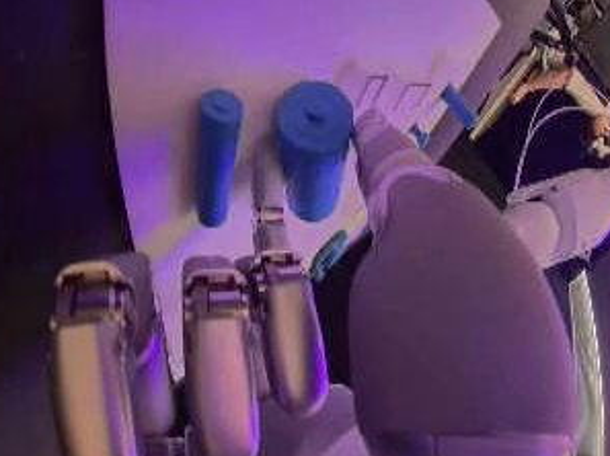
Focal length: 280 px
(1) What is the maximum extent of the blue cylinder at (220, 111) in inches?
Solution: 1.8 inches or so.
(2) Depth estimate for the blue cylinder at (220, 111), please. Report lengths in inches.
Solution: Maybe 3.2 inches.
